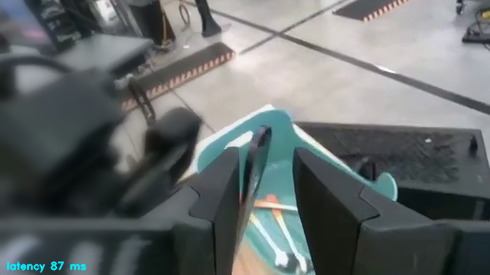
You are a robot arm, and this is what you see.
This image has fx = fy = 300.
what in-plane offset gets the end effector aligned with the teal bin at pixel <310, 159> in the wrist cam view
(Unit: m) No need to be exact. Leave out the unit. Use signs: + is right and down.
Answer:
+0.01, -0.01
